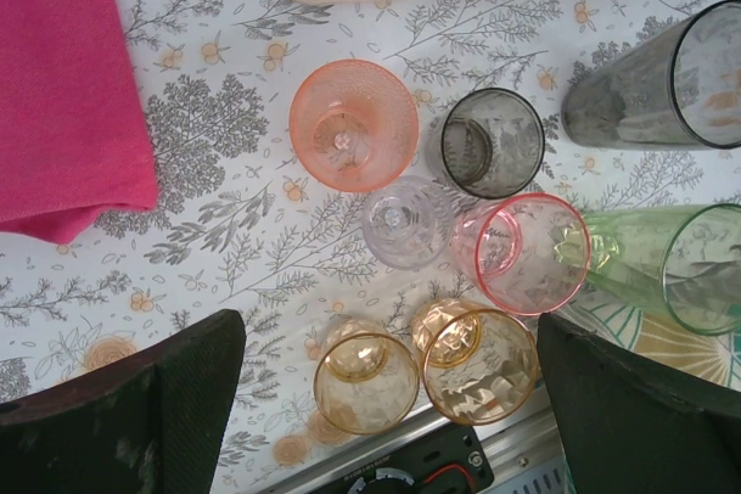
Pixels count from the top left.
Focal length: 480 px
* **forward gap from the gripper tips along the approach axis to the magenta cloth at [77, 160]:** 17.0 cm
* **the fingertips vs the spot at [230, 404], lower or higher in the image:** higher
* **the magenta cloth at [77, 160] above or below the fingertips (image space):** above
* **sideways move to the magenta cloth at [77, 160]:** left 20.9 cm
